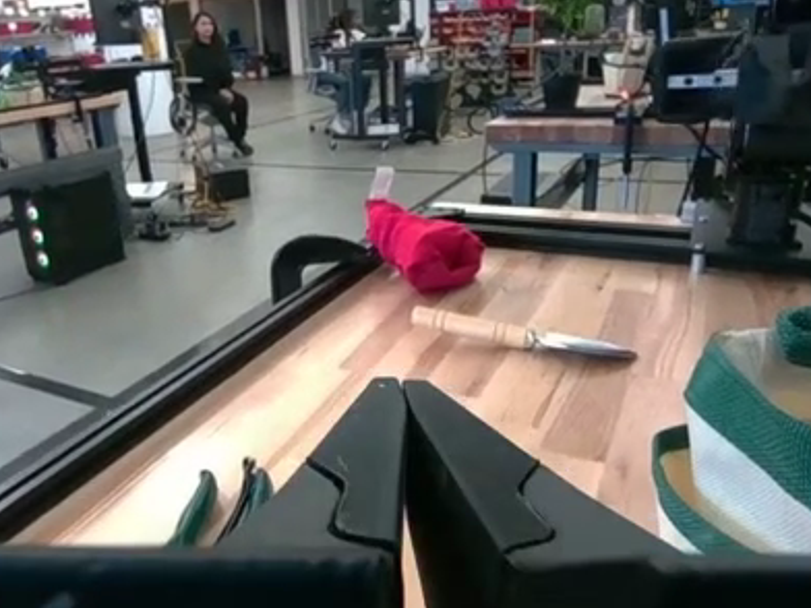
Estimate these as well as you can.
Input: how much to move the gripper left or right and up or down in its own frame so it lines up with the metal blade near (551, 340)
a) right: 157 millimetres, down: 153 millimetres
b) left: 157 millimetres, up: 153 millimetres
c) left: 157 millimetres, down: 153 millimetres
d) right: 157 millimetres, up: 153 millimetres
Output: a
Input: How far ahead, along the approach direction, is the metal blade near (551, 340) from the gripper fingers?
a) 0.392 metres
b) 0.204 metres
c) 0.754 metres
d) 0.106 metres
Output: a
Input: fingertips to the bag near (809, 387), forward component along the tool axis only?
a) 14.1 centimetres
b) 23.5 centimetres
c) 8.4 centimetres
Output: c
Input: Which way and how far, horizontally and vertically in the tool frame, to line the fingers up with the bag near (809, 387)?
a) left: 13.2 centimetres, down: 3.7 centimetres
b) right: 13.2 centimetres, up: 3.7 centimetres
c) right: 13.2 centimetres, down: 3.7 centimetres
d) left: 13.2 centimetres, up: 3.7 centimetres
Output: c
